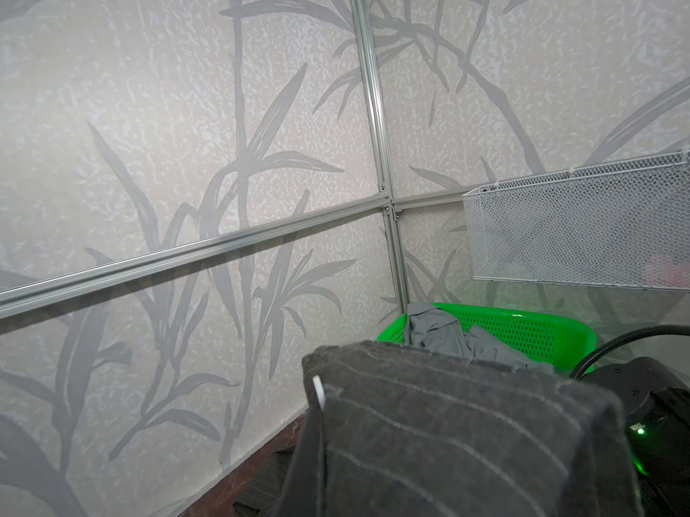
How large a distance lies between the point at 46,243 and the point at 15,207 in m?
0.051

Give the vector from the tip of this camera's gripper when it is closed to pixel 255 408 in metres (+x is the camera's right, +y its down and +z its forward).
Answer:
(-0.184, 0.243, 0.507)

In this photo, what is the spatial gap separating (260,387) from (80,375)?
12.03 inches

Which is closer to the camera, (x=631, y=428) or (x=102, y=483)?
(x=631, y=428)

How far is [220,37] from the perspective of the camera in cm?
53.8

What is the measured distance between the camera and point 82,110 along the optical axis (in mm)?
404

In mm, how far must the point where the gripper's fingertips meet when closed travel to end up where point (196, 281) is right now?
503

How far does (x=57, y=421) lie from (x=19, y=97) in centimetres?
41.3

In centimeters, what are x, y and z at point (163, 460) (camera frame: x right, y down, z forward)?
(-31.0, 32.2, 48.2)

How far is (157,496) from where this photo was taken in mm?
476

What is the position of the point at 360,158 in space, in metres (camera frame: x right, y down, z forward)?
(0.043, -0.261, 0.813)

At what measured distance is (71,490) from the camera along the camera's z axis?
40.2 centimetres

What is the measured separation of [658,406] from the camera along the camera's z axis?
0.739 feet

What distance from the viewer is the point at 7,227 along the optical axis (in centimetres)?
35.6

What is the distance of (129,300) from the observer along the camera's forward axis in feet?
1.471

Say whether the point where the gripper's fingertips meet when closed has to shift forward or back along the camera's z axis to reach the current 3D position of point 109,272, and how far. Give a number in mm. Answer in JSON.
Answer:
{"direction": "forward", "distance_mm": 305}

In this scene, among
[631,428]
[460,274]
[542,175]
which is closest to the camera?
[631,428]

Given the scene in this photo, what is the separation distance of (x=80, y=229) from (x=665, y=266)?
2.867 feet

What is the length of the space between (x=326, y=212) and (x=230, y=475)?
1.713 ft

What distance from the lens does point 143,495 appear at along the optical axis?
463 millimetres

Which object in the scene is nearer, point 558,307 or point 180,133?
point 180,133

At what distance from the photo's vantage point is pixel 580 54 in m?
0.529

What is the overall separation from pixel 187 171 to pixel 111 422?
0.398 m

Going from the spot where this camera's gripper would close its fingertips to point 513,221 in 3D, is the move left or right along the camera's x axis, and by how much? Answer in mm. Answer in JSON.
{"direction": "right", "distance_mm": 352}

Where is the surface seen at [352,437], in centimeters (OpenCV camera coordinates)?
(0.2, 3.8, 6.6)

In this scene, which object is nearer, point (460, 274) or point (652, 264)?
point (652, 264)

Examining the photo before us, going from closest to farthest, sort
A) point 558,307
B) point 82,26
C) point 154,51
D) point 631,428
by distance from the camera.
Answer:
point 631,428 < point 82,26 < point 154,51 < point 558,307
